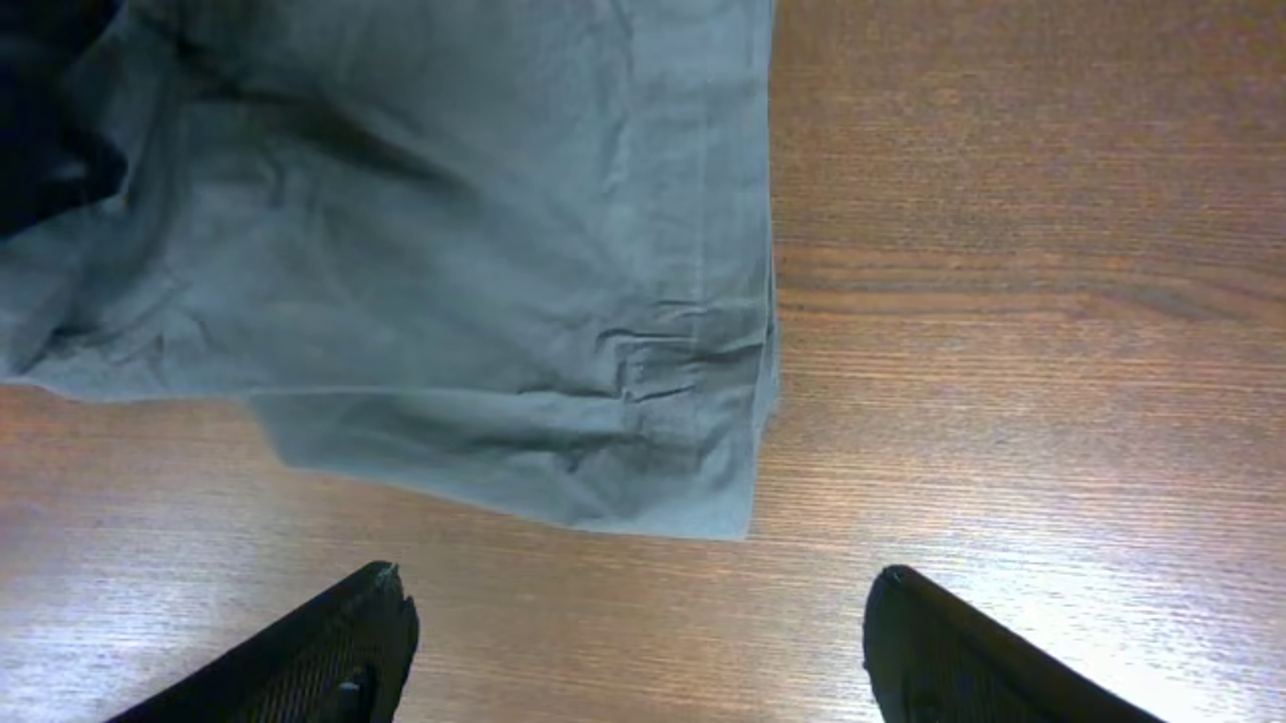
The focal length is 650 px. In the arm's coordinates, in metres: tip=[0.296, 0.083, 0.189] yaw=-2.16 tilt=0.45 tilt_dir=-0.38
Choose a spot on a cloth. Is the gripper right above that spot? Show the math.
Cloth: at (426, 250)
Spot straight below the gripper: (683, 448)
Gap right in the picture ≈ -0.111 m
Gap up in the picture ≈ 0.085 m
Picture right, in the arm's axes = (cos(yaw), sin(yaw)) = (cos(-2.16), sin(-2.16)) = (-0.556, -0.831)
Picture up, in the arm's axes = (-sin(yaw), cos(yaw)) = (0.831, -0.556)
Move = gap right × picture right + gap up × picture up = -0.111 × (-0.556, -0.831) + 0.085 × (0.831, -0.556) = (0.132, 0.045) m
New position = tip + move = (0.296, 0.083) + (0.132, 0.045) = (0.428, 0.128) m
Length of the move = √(0.132² + 0.045²) = 0.139 m
Lined up (within 0.02 m)? 0.139 ≥ 0.02, so no
